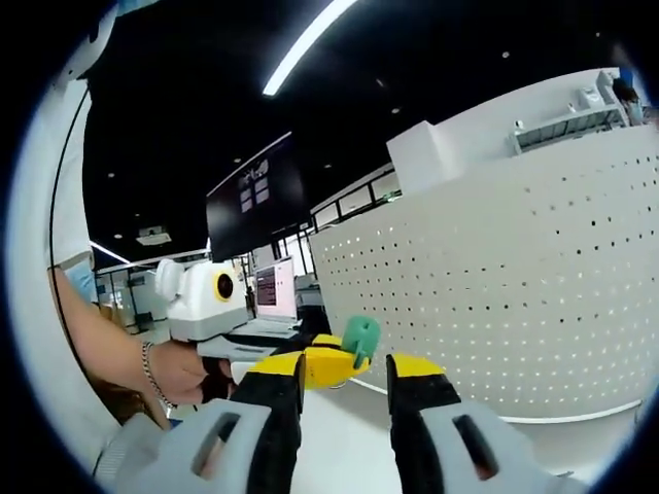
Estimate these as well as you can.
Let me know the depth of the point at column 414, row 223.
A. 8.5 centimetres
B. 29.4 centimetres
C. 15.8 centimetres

B. 29.4 centimetres

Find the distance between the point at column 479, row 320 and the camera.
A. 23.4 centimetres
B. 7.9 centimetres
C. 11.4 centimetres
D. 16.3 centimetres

A. 23.4 centimetres

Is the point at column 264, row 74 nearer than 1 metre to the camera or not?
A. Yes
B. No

B. No

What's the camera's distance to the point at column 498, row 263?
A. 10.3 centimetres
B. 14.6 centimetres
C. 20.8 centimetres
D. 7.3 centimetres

C. 20.8 centimetres

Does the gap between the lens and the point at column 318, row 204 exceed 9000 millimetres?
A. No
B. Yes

A. No

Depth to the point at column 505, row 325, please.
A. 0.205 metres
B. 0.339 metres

A. 0.205 metres

